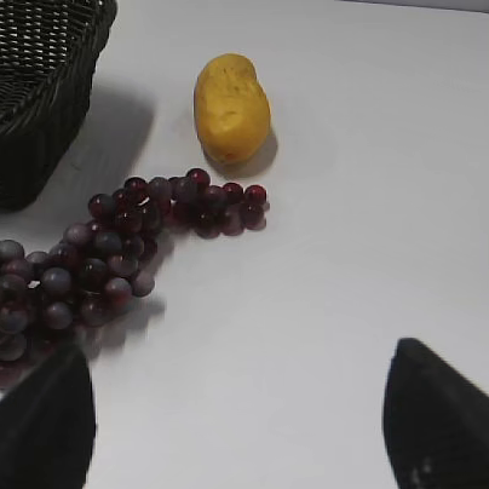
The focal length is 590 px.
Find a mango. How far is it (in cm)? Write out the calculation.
Position in the image: (231, 111)
Edge pixels: (195, 115), (268, 101)
Size in pixels = sqrt((268 - 195)^2 + (115 - 101)^2) = 74 px
Actual size ≈ 6.1 cm
Depth = focal length * actual size / size in pixels = 590 * 6.1 / 74 = 48.6 cm
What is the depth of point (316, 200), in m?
0.471
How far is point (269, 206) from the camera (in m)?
0.464
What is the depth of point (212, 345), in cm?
38.2
